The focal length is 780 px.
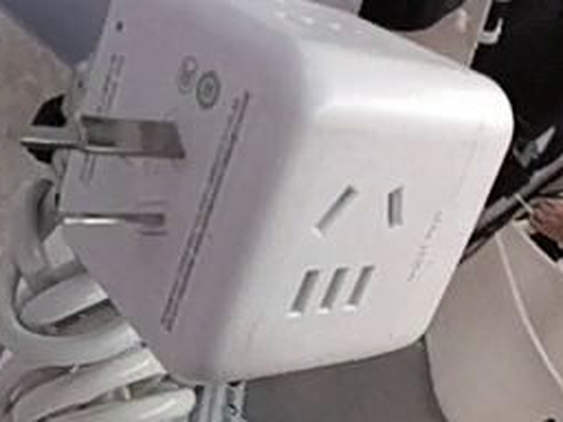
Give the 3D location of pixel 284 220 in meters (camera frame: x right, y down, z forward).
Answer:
(0.000, 0.001, 0.109)

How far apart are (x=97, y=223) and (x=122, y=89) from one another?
0.024 metres

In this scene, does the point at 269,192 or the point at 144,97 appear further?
the point at 144,97

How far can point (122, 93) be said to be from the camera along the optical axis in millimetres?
132

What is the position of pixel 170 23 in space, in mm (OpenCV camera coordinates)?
(-18, -30, 123)

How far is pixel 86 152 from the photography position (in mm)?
134

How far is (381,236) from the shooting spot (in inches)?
4.89

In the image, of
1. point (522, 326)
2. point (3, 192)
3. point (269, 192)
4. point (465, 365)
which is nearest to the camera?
point (269, 192)

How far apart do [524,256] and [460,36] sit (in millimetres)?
909

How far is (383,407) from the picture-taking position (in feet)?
2.626

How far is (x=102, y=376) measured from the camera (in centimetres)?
15.9

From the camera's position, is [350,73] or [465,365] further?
[465,365]

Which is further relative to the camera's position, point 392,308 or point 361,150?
point 392,308

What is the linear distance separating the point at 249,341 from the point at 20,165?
50.9 cm

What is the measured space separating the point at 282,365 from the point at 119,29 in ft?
0.213

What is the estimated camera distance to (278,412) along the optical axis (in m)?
0.657

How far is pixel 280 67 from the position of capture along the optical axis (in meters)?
0.105

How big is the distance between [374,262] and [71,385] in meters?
0.074

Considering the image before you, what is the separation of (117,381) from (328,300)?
5.8 cm

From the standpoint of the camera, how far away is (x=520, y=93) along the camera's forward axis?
27.6 centimetres

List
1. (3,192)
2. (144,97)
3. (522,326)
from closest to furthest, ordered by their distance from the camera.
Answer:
(144,97) < (3,192) < (522,326)

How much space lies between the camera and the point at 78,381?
160 millimetres

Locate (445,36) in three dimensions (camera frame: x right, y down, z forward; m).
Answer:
(0.046, -0.047, 0.209)
